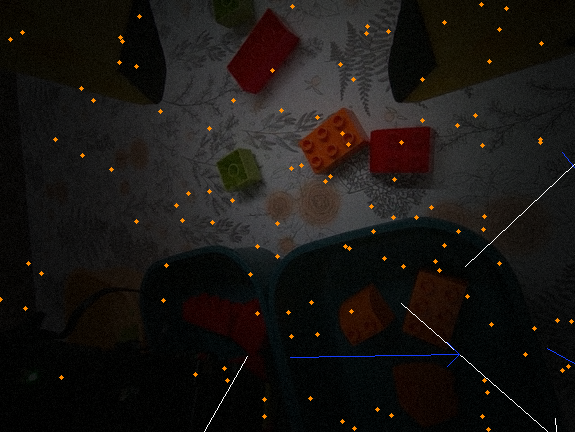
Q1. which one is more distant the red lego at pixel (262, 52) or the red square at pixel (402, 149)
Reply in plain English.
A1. Looks like the red lego.

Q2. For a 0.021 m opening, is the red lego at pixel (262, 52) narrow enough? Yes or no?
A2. no

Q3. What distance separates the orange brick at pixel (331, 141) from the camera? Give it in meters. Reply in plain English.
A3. It's about 0.28 m away.

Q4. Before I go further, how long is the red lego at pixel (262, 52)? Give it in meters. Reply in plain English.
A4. About 0.06 m.

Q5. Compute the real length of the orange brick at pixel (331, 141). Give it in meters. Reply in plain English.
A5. Probably 0.05 m.

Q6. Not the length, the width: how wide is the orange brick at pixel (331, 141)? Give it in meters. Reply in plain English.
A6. 0.03 m

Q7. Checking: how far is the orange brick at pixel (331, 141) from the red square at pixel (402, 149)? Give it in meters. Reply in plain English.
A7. The distance is about 0.06 m.

